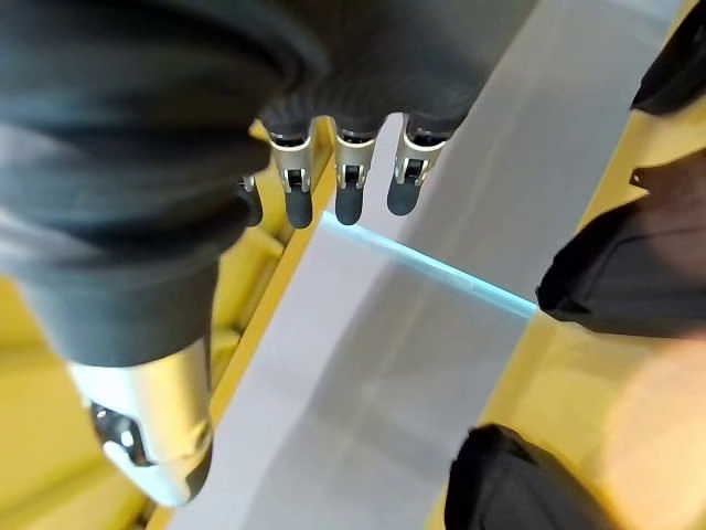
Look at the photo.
Prompt: Let me know how far beyond the point at (211, 162) the point at (359, 141) sits along the viewing direction.
Response: Depth-wise, the point at (359, 141) exceeds the point at (211, 162) by 88 mm.

Prompt: So how far away from us is the point at (103, 416) in this picture?
Response: The estimated depth of the point at (103, 416) from the camera is 74 mm.

Prompt: Find the distance between the point at (299, 421) and the camera.
Response: The point at (299, 421) lies at roughly 760 mm from the camera.

